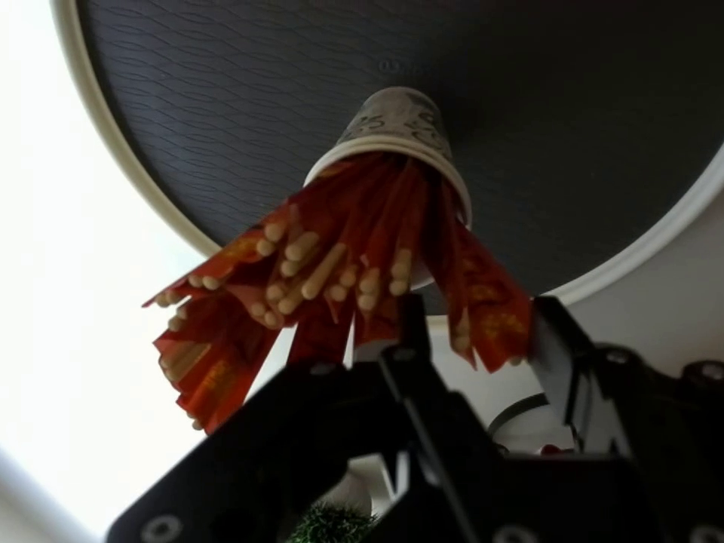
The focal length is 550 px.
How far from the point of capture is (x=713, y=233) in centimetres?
41.1

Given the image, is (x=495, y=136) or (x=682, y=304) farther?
(x=682, y=304)

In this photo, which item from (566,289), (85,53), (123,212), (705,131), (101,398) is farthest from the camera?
(101,398)

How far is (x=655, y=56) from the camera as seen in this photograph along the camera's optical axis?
33.0 centimetres

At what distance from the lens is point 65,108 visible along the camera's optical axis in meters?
0.42

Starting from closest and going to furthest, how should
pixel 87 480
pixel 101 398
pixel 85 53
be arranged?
pixel 85 53 → pixel 101 398 → pixel 87 480

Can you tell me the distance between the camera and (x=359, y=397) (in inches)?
4.66

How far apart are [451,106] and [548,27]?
7.4cm

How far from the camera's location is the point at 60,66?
0.40 metres

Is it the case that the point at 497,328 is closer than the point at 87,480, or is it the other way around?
the point at 497,328

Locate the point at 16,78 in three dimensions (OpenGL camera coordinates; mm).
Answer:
(-253, 142, -413)

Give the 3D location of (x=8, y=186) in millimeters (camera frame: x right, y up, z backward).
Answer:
(-298, 72, -476)

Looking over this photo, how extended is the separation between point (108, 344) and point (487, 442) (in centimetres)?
57.0

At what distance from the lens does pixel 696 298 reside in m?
0.45

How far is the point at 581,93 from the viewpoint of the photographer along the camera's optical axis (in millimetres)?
349

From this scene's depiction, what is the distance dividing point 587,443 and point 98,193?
0.45 metres

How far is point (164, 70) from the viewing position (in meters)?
0.39

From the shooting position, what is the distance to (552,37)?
13.09 inches

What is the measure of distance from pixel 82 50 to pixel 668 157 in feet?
1.32

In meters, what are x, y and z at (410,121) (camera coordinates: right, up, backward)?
(0.026, 0.081, -0.297)

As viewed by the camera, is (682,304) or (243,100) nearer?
(243,100)

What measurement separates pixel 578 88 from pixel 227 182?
26.0 cm

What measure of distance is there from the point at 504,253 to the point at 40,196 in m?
0.39
